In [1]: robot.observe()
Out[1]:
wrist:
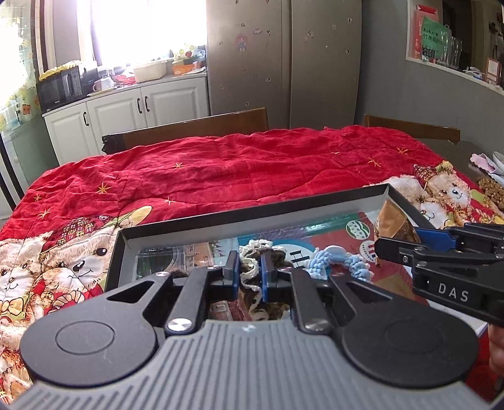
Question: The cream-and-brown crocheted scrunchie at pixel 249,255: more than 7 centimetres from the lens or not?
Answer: yes

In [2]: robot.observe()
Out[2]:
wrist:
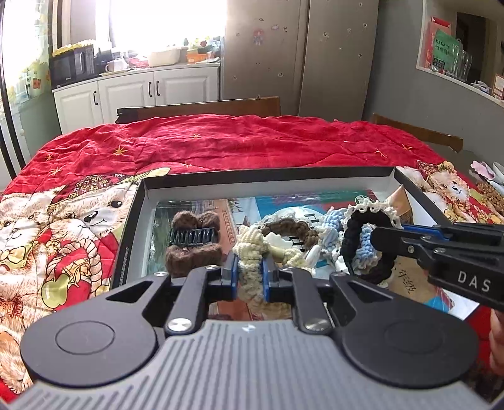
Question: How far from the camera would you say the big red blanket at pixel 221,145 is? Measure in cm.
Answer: I'd say 36.3 centimetres.

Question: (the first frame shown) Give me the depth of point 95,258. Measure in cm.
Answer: 22.1 centimetres or so.

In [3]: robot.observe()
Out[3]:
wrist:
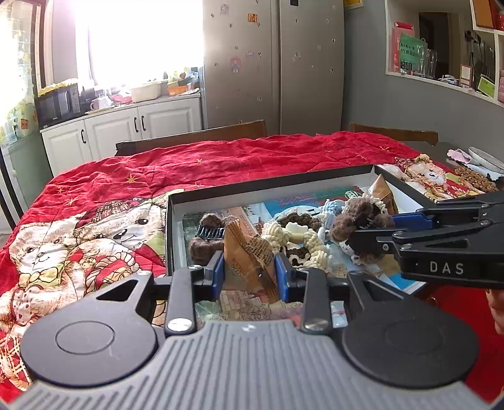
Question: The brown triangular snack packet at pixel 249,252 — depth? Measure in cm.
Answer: Looks like 14.5 centimetres.

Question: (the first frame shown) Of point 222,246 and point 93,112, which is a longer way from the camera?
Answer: Point 93,112 is further away.

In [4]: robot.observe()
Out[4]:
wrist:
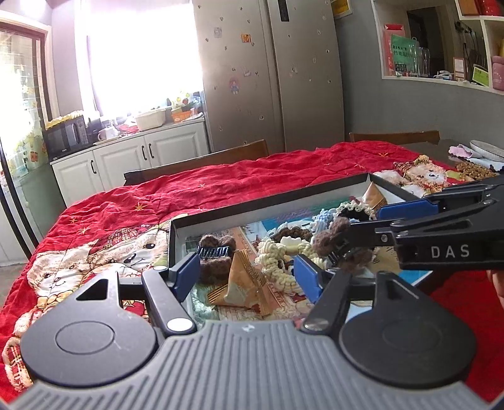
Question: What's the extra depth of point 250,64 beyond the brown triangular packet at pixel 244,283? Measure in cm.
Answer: Close to 100.8 centimetres.

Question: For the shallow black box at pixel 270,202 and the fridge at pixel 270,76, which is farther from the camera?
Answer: The more distant is the fridge.

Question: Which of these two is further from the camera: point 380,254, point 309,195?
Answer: Point 309,195, by depth.

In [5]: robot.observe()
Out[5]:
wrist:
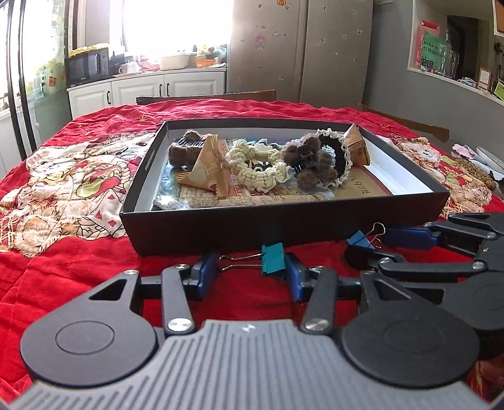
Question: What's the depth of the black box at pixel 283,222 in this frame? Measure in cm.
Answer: 16.5 centimetres or so.

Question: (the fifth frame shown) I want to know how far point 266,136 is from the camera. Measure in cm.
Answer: Approximately 34.5 centimetres.

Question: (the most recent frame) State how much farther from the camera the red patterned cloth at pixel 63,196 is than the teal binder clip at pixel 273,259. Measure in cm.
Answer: Estimated 5.5 centimetres.

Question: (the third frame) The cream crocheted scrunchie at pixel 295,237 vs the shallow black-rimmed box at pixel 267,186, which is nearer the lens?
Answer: The cream crocheted scrunchie is closest.

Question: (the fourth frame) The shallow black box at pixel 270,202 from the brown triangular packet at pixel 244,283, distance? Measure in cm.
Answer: Approximately 15.5 centimetres.

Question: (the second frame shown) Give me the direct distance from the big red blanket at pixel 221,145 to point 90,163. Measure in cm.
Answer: ~21.6 centimetres

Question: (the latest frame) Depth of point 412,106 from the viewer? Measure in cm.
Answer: 100.7 centimetres.

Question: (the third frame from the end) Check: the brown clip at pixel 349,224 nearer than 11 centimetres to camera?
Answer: no

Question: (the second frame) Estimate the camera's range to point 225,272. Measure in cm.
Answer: About 10.8 centimetres.

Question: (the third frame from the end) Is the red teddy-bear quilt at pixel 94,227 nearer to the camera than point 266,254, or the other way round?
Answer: Closer: point 266,254

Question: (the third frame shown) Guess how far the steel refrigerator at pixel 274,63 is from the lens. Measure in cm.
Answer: Around 119.7 centimetres.

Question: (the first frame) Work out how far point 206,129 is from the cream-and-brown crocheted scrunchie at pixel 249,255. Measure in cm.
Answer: I'd say 50.3 centimetres.

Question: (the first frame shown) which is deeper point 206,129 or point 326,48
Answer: That would be point 326,48.

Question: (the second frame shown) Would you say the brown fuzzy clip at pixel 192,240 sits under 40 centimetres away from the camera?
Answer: yes

